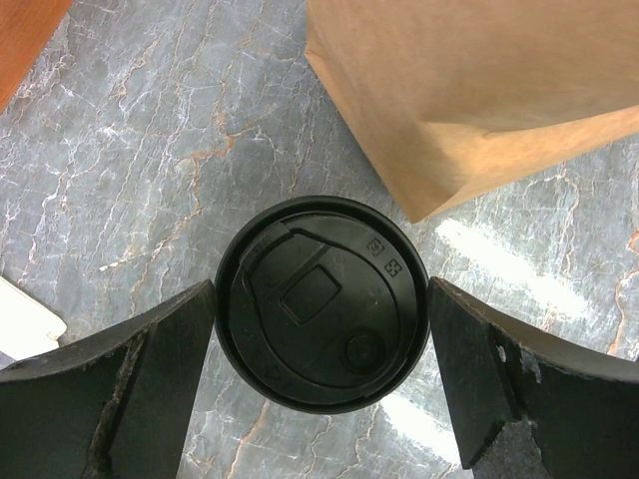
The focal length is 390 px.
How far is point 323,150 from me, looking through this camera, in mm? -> 258 mm.
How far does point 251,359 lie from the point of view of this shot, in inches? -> 5.8 in.
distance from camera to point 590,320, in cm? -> 24.6 cm.
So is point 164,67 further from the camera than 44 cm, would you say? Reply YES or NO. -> NO.
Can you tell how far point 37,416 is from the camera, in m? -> 0.058 m.
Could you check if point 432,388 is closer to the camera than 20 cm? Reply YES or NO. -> NO.
